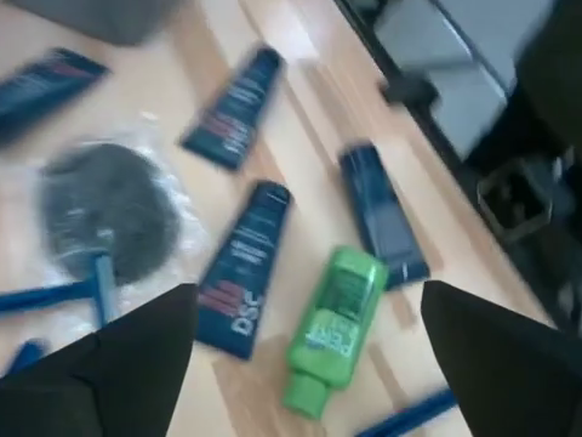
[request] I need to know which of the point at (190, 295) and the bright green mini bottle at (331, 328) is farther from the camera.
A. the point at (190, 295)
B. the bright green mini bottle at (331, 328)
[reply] B.
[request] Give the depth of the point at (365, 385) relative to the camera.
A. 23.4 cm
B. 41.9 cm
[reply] A.
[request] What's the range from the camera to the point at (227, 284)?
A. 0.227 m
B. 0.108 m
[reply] A.
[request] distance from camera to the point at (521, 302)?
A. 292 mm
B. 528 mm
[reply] A.
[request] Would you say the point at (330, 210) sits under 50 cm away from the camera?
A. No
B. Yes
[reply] B.
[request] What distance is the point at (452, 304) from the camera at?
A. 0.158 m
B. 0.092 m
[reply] B.
